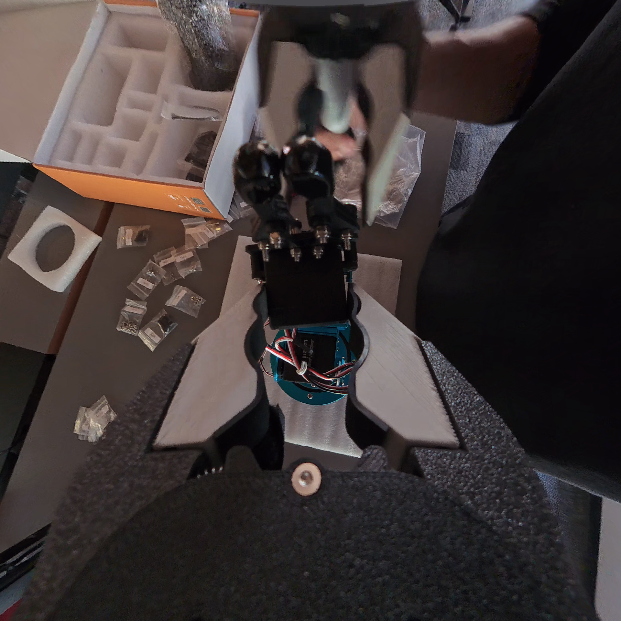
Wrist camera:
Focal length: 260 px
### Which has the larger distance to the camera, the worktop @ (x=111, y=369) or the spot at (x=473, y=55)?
the worktop @ (x=111, y=369)

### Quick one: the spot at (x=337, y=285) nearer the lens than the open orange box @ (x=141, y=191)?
yep

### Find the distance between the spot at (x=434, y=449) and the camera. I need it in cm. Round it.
6 cm

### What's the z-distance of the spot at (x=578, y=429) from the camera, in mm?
175 mm

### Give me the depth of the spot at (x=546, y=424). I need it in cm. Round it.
20 cm

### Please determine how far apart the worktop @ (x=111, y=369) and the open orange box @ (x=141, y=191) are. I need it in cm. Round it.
29 cm

